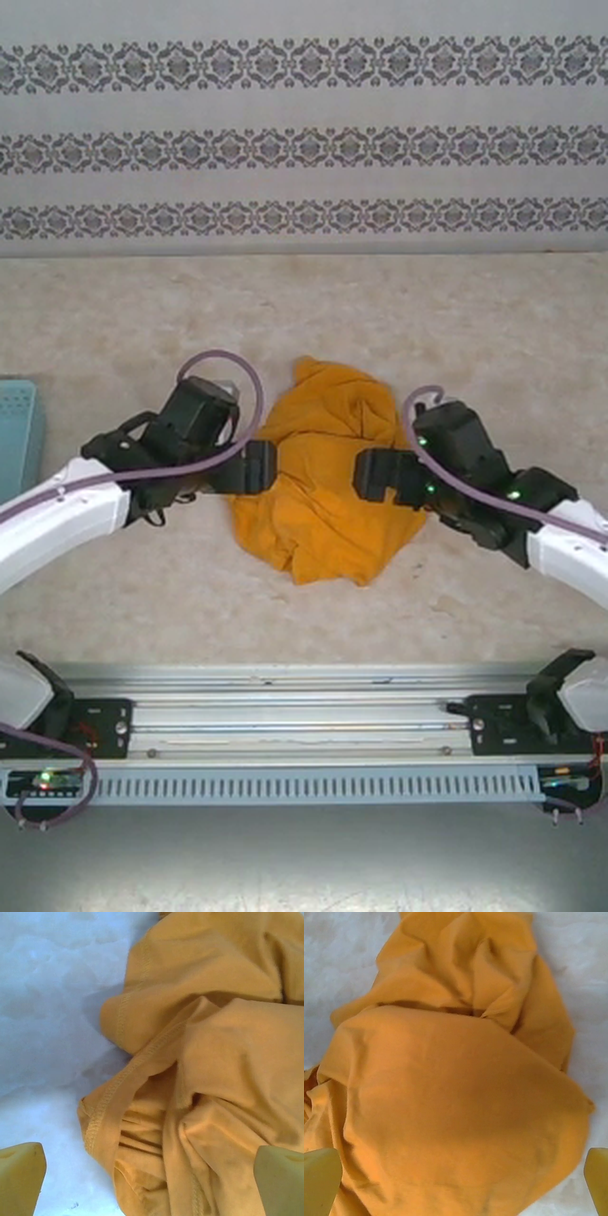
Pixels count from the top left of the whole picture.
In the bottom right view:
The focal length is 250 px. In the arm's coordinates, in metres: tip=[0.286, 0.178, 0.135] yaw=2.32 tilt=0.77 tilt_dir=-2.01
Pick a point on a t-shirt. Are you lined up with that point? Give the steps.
T-shirt: pixel (449, 1102)
Where the gripper would land if it went straight down: (499, 1148)
Error right in the image ≈ -0.031 m
Error up in the image ≈ 0.029 m
Image right, in the arm's axes = (cos(yaw), sin(yaw)) = (cos(2.32), sin(2.32)) = (-0.681, 0.732)
Image up, in the arm's axes = (-sin(yaw), cos(yaw)) = (-0.732, -0.681)
Move = error right * image right + error up * image up = -0.031 * (-0.681, 0.732) + 0.029 * (-0.732, -0.681) = (0.000, -0.042) m
Goal = tip + move = (0.286, 0.178) + (0.000, -0.042) = (0.286, 0.136) m
Distance to move = sqrt(0.000^2 + (-0.042)^2) = 0.042 m
Lined up (within 0.02 m)? 0.042 >= 0.02, so no
